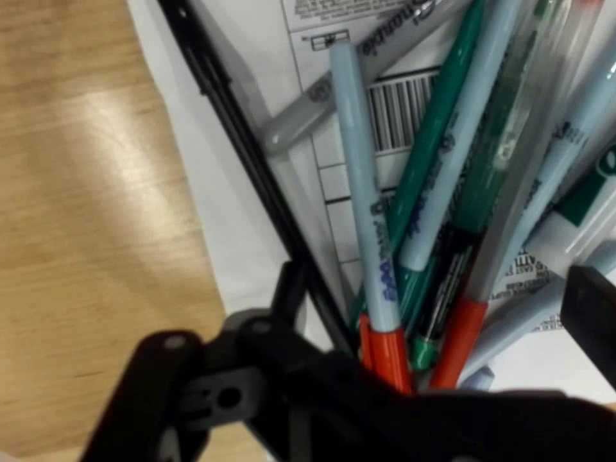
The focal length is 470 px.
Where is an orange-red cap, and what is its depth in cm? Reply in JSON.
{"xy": [467, 316], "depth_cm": 16.3}
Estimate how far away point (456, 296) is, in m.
0.17
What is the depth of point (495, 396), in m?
0.10
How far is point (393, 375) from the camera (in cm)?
15.8
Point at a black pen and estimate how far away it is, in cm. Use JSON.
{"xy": [193, 40], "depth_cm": 13.4}
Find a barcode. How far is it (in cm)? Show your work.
Location: (398, 95)
Edge pixels: (401, 77), (411, 145)
Span in the image = √((411 - 401)² + (145 - 77)²) = 69 px
Actual span ≈ 2.3 cm
Depth = focal length · actual span / span in the image = 470 · 2.3 / 69 = 15.7 cm
